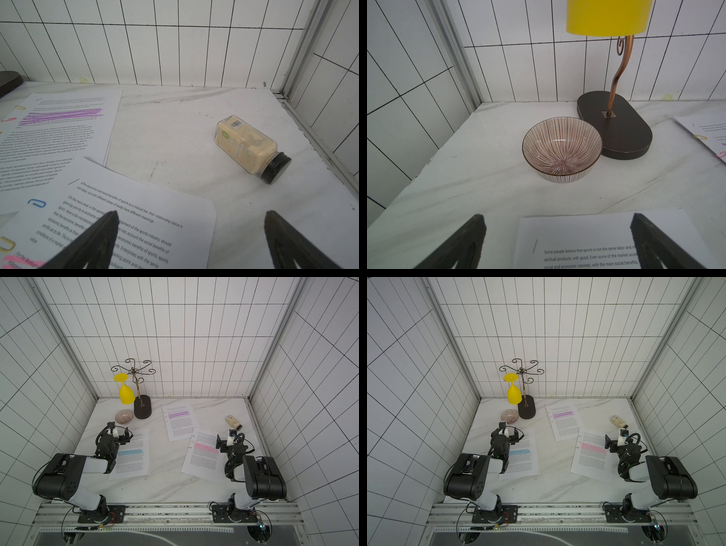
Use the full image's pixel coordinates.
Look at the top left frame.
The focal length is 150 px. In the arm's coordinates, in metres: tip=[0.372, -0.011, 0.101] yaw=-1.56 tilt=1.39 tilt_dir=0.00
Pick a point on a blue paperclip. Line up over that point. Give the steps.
Blue paperclip: pixel (36, 203)
Going straight down, the gripper lands at: (189, 263)
Offset right in the picture ≈ -0.189 m
Offset up in the picture ≈ 0.054 m
Picture right, in the arm's axes = (cos(yaw), sin(yaw)) = (cos(-1.56), sin(-1.56)) = (0.011, -1.000)
Picture up, in the arm's axes = (-sin(yaw), cos(yaw)) = (1.000, 0.011)
Move = offset right × picture right + offset up × picture up = -0.189 × (0.011, -1.000) + 0.054 × (1.000, 0.011) = (0.052, 0.190) m
Target = tip + move = (0.372, -0.011) + (0.052, 0.190) = (0.424, 0.179) m
Distance to move = √(0.052² + 0.190²) = 0.197 m
Lined up before the move (within 0.02 m)? 0.197 ≥ 0.02, so no
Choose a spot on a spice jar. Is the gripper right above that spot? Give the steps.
Spice jar: pixel (249, 146)
Going straight down, the gripper lands at: (189, 263)
Offset right in the picture ≈ 0.079 m
Offset up in the picture ≈ 0.107 m
Picture right, in the arm's axes = (cos(yaw), sin(yaw)) = (cos(-1.56), sin(-1.56)) = (0.011, -1.000)
Picture up, in the arm's axes = (-sin(yaw), cos(yaw)) = (1.000, 0.011)
Move = offset right × picture right + offset up × picture up = 0.079 × (0.011, -1.000) + 0.107 × (1.000, 0.011) = (0.108, -0.078) m
Target = tip + move = (0.372, -0.011) + (0.108, -0.078) = (0.480, -0.089) m
Distance to move = √(0.108² + (-0.078)²) = 0.133 m
Lined up (within 0.02 m)? 0.133 ≥ 0.02, so no
